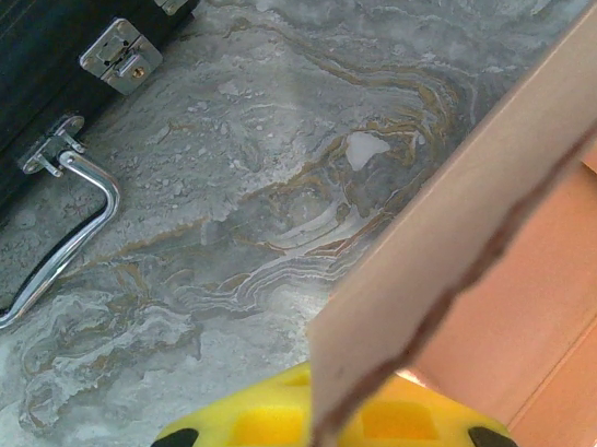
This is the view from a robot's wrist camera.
Prompt: If each half of the frame held a separate inventory, which half's inventory, left or right, would contain the metal latch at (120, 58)?
(A) right
(B) left
Response: B

Prompt: If you push the metal latch toward the centre of the photo, on which side of it are you, right or left?
(A) right
(B) left
Response: B

